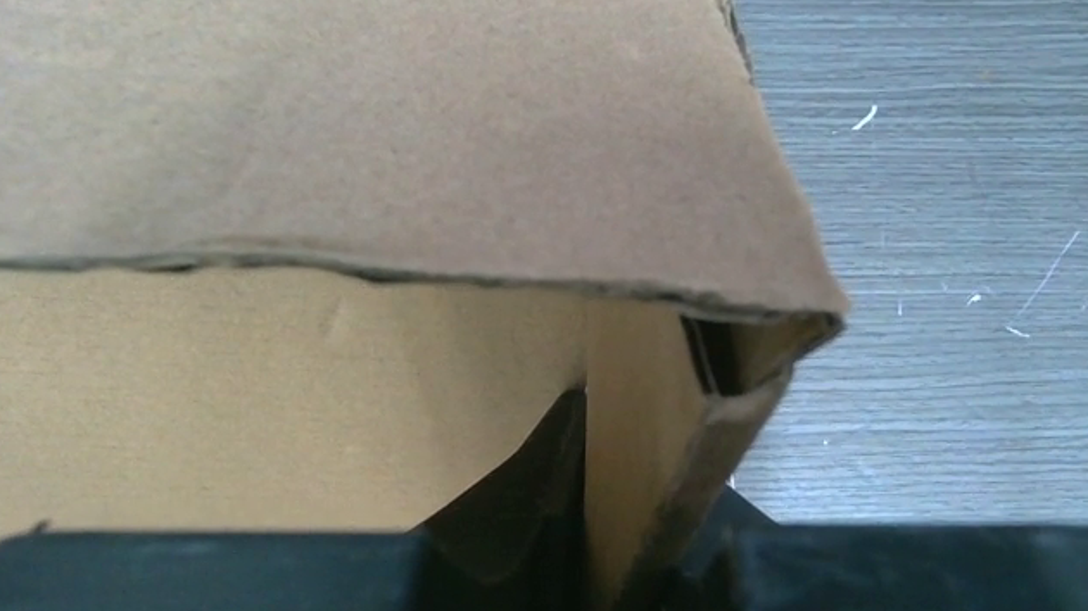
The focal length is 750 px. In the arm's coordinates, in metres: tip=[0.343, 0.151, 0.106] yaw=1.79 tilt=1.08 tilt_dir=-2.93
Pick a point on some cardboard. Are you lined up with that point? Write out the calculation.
Cardboard: at (344, 185)
Spot straight below the gripper: (602, 413)
Error right in the image: about -0.020 m
Error up in the image: about 0.011 m
Image right, in the arm's axes = (cos(yaw), sin(yaw)) = (cos(1.79), sin(1.79)) = (-0.217, 0.976)
Image up, in the arm's axes = (-sin(yaw), cos(yaw)) = (-0.976, -0.217)
Move = error right * image right + error up * image up = -0.020 * (-0.217, 0.976) + 0.011 * (-0.976, -0.217) = (-0.006, -0.022) m
Target = tip + move = (0.343, 0.151) + (-0.006, -0.022) = (0.337, 0.129) m
Distance to move = sqrt((-0.006)^2 + (-0.022)^2) = 0.023 m
Lined up (within 0.02 m)? 0.023 >= 0.02, so no
